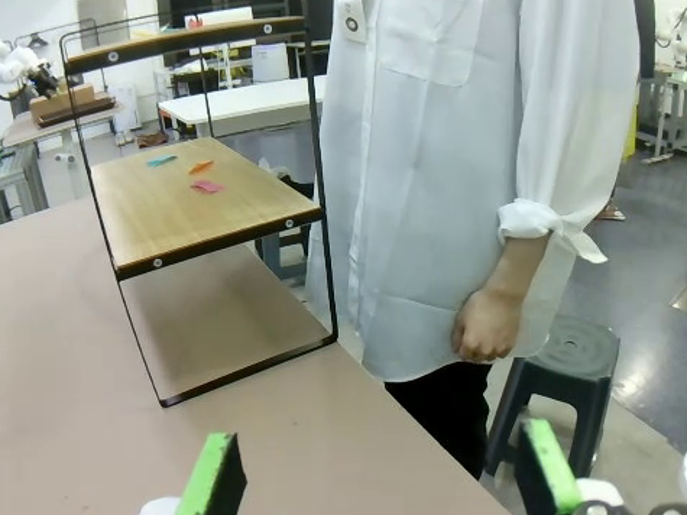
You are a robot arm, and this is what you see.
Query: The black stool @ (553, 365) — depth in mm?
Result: 1150 mm
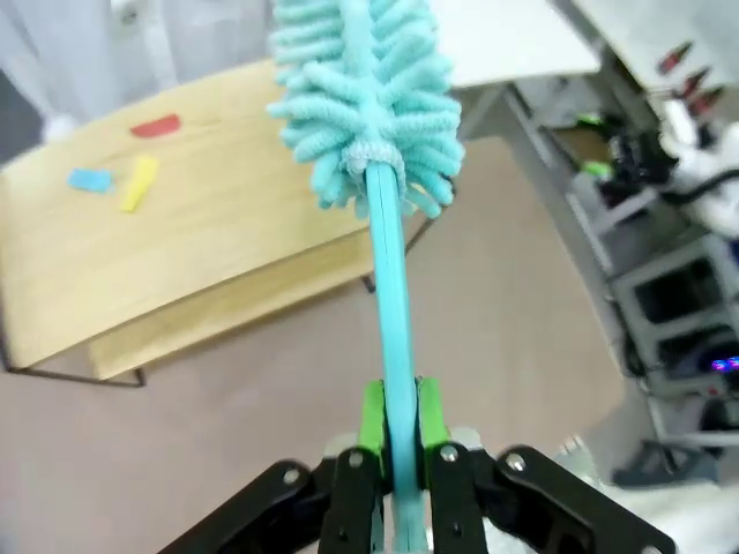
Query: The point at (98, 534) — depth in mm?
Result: 477 mm
